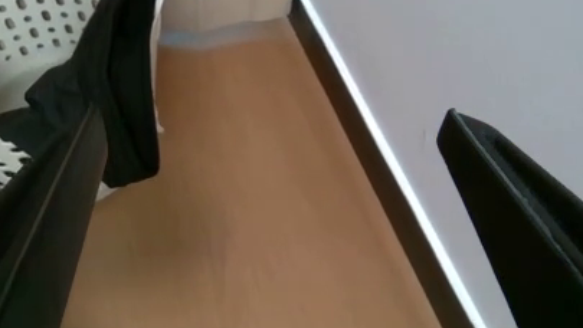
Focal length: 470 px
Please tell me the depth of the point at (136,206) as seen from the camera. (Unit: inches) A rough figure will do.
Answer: 32 inches.
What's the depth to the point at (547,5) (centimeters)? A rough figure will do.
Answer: 47 centimeters.
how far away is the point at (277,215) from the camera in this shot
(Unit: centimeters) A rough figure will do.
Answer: 85 centimeters.
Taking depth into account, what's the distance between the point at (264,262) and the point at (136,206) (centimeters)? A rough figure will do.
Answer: 24 centimeters.
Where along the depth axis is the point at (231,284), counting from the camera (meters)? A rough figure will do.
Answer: 0.78 meters.
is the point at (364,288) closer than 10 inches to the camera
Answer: No.
